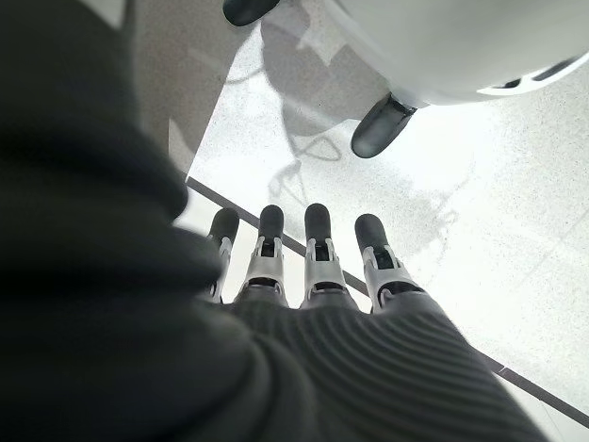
The photo places the surface at (x=572, y=80) at a depth of 47.3 centimetres.
The camera is separated from the surface at (x=220, y=68) by 56.6 centimetres.
The z-distance from the camera to the surface at (x=349, y=132) is 55.2 centimetres.
From the viewpoint of this photo, the surface at (x=283, y=84) is 55.2 centimetres away.
The surface at (x=466, y=253) appears at a camera distance of 56.3 centimetres.
The 3D distance between the surface at (x=220, y=68) and the surface at (x=554, y=295) comes to 77.3 centimetres.
The z-distance from the camera to the surface at (x=554, y=295) is 54.8 centimetres.
